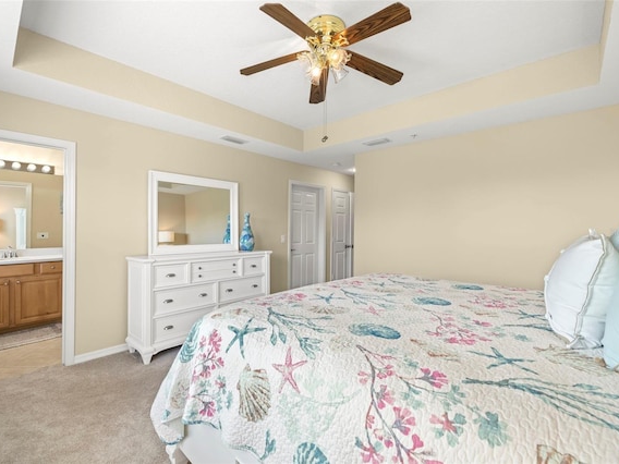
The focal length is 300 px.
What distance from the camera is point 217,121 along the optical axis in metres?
3.09

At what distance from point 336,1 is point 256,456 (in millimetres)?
2355

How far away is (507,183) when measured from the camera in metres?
3.17

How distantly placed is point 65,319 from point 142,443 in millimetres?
1586

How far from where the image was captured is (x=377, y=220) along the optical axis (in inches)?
163

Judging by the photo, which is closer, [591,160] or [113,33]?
[113,33]

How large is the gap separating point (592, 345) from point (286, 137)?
3.47 metres

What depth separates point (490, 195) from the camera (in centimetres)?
327

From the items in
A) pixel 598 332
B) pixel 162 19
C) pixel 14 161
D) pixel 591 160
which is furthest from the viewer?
pixel 14 161

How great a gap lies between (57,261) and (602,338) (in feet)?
15.7

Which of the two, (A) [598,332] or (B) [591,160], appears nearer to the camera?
(A) [598,332]

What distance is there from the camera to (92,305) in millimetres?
2744

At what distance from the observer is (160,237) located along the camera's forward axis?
3185 mm

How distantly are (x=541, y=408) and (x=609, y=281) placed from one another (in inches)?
24.8

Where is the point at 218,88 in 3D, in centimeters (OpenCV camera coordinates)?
(-89, -139, 287)

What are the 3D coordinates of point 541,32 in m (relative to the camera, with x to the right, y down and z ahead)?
(1.59, -1.38, 2.12)

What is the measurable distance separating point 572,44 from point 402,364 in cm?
274

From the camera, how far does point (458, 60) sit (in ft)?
8.03

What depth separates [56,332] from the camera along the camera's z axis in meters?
3.37

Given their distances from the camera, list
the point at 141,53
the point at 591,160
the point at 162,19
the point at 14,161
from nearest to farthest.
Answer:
the point at 162,19
the point at 141,53
the point at 591,160
the point at 14,161

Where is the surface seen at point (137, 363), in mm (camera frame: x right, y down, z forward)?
(-1562, 1191, 2662)

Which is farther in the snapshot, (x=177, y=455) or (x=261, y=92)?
(x=261, y=92)

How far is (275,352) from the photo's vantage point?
1.13 metres
